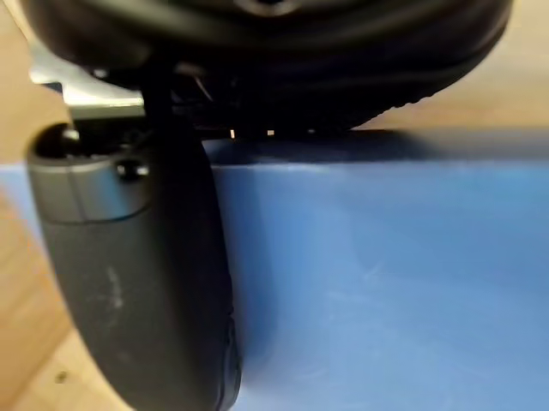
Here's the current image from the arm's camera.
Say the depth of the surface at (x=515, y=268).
The estimated depth of the surface at (x=515, y=268) from the camera is 90 millimetres.

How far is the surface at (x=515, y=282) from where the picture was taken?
In this image, the depth of the surface at (x=515, y=282) is roughly 92 millimetres.

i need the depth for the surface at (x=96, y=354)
The camera is separated from the surface at (x=96, y=354) by 65 millimetres.

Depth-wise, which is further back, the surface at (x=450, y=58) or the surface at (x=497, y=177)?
Comparing the surface at (x=450, y=58) with the surface at (x=497, y=177), the object at greater depth is the surface at (x=497, y=177).

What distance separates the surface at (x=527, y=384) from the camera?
By my estimate, the surface at (x=527, y=384) is 112 millimetres from the camera.

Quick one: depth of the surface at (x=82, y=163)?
From the viewpoint of this photo, the surface at (x=82, y=163) is 47 millimetres away.

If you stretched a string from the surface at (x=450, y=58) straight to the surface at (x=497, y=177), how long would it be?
A straight line from the surface at (x=450, y=58) to the surface at (x=497, y=177) would be 47 millimetres long.

